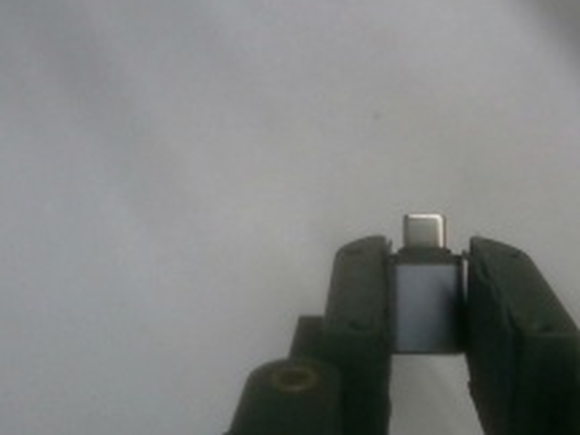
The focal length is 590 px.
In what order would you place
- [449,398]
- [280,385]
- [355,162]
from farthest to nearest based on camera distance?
[355,162]
[449,398]
[280,385]

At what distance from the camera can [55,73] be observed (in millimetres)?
163

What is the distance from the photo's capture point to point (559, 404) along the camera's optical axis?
0.07 m

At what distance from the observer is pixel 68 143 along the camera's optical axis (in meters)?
0.16

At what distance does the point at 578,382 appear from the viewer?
6.4 cm

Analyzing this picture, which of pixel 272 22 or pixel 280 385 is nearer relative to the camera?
pixel 280 385

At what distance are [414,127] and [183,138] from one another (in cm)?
5.9

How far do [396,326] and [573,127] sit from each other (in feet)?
0.31

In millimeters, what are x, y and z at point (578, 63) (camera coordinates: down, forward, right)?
(-43, 153, 80)

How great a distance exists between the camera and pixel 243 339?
0.14m

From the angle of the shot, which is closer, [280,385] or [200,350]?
[280,385]

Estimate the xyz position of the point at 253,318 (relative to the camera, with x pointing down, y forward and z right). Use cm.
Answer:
(2.4, 13.9, -0.8)

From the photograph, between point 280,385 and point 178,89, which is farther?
point 178,89

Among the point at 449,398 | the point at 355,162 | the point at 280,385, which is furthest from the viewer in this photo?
the point at 355,162

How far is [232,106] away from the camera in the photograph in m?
0.16

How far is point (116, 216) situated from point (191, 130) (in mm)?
28

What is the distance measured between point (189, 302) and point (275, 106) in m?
0.06

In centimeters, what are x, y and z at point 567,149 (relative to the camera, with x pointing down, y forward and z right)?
(-1.8, 14.6, 7.3)

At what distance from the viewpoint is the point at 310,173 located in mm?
149

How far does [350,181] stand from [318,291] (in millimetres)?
29

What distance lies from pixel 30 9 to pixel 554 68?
0.468 feet

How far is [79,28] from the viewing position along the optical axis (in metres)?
0.17

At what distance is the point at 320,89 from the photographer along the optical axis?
157mm
